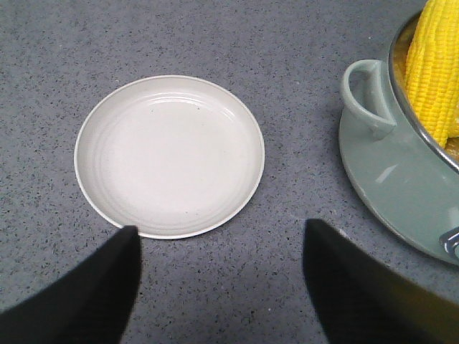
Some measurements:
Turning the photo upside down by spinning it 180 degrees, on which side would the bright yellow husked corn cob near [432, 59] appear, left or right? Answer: left
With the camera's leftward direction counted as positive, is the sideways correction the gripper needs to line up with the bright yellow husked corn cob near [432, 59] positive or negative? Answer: negative
